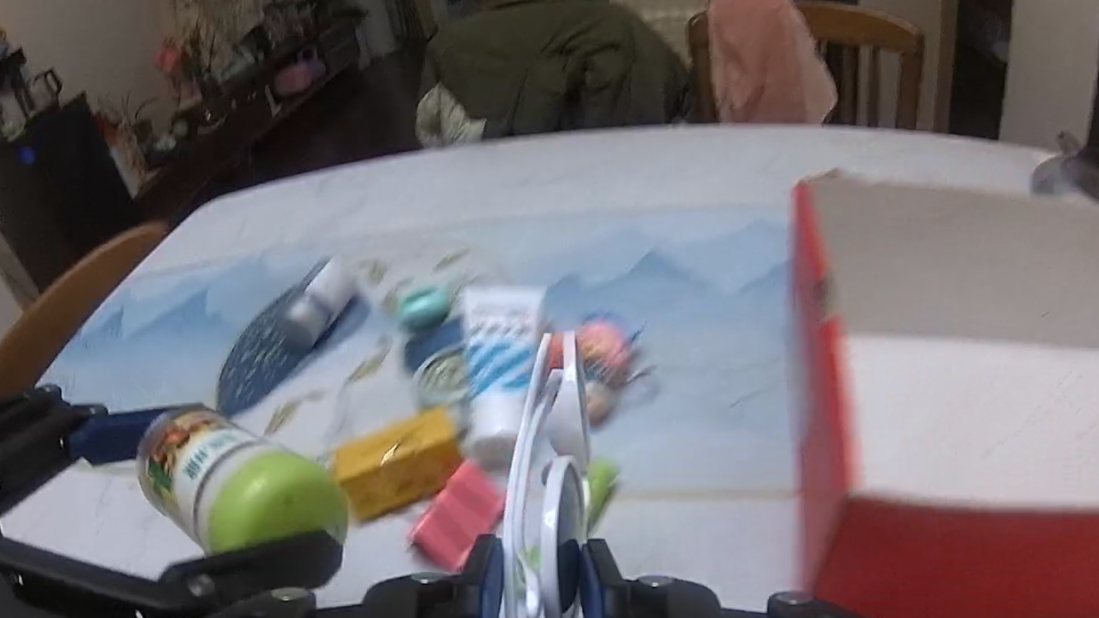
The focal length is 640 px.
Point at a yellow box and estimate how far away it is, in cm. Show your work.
Position in the image: (399, 462)
Edge pixels: (385, 426), (417, 502)
Span in the image = √((417 − 385)² + (502 − 426)²) = 82 px
Actual span ≈ 4.5 cm
Distance from the camera = focal length × actual span ÷ span in the image = 640 × 4.5 ÷ 82 = 35.1 cm
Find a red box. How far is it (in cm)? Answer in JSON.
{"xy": [1009, 563], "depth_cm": 18.3}
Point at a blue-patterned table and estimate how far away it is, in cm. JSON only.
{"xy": [686, 230], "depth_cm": 48.6}
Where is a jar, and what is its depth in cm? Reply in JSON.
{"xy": [238, 482], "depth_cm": 15.4}
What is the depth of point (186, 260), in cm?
64.9
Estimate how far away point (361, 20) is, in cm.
389.2
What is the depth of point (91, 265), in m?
0.684
